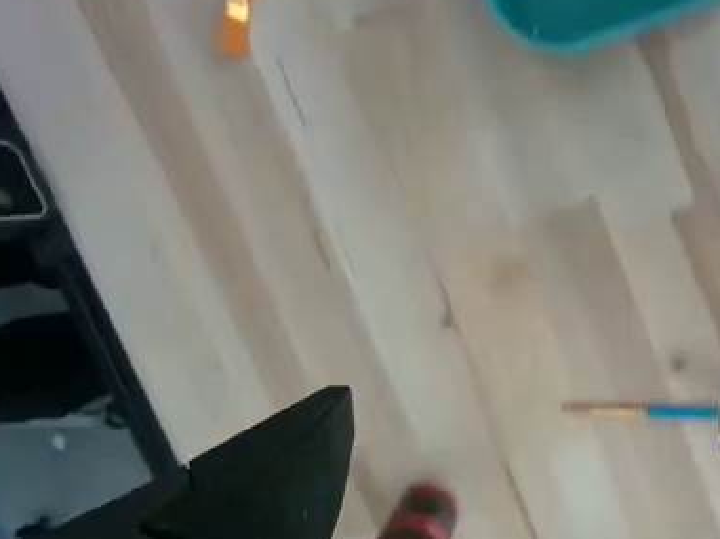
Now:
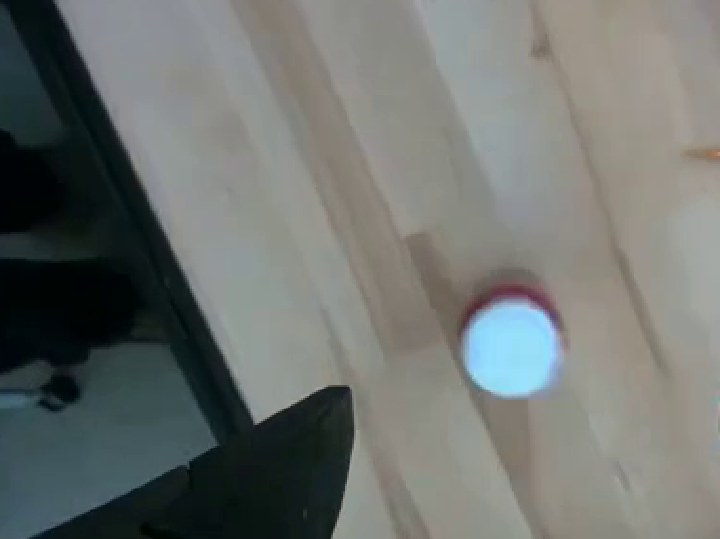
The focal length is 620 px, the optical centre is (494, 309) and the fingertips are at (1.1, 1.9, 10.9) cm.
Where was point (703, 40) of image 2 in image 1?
[578, 320]
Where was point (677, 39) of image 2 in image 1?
[557, 318]
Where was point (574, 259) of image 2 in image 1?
[474, 478]
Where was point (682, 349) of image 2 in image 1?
out of view
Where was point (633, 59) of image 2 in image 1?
[521, 333]
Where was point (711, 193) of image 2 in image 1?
[584, 436]
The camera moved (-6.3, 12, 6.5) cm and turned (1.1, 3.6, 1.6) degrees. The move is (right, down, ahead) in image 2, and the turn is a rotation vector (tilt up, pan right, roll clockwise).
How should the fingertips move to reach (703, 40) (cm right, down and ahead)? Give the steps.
In image 1: (578, 320)
Lens distortion: small
Without the rotation = (578, 320) rotated by (-1.1, -3.6, -1.6) degrees = (539, 330)
Disparity in y = 330 − 40 = 290 px
Pixels from centre = 330 − 309 = 21 px
Depth = (focal length × move down − pixels from centre × move ahead) / disparity = (620 × 12 − 21 × 6.5) / 290 = (7440 − 136.5) / 290 = 7303.5 / 290 = 25.2 cm
Right of the camera = (x − centre x) × depth / focal length = (703 − 494) × 25.2 / 620 = 8.5 cm
Down from the camera = (y − centre y) × depth / focal length = (40 − 309) × 25.2 / 620 = -10.9 cm
From the fingertips = (right, down, depth) − fingertips = (8.5, -10.9, 25.2) − (1.1, 1.9, 10.9) = (7.4, -12.8, 14.3) cm
Between the fingers? no
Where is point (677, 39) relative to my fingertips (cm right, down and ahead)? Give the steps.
In image 1: (557, 318)
Lens distortion: small
Without the rotation = (557, 318) rotated by (-1.1, -3.6, -1.6) degrees = (518, 329)
Disparity in y = 329 − 39 = 290 px
Pixels from centre = 329 − 309 = 20 px
Depth = (focal length × move down − pixels from centre × move ahead) / disparity = (620 × 12 − 20 × 6.5) / 290 = (7440 − 130) / 290 = 7310 / 290 = 25.2 cm
Right of the camera = (x − centre x) × depth / focal length = (677 − 494) × 25.2 / 620 = 7.4 cm
Down from the camera = (y − centre y) × depth / focal length = (39 − 309) × 25.2 / 620 = -11.0 cm
From the fingertips = (right, down, depth) − fingertips = (7.4, -11.0, 25.2) − (1.1, 1.9, 10.9) = (6.3, -12.9, 14.3) cm
Between the fingers? no
